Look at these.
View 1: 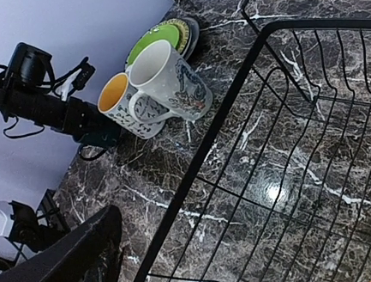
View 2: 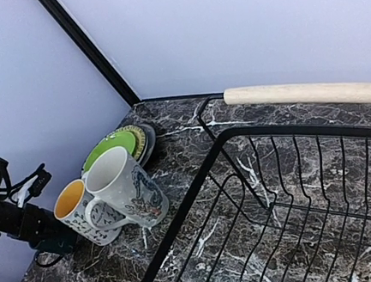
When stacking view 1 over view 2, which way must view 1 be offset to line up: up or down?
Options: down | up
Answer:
down
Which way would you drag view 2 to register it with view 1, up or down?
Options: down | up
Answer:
up
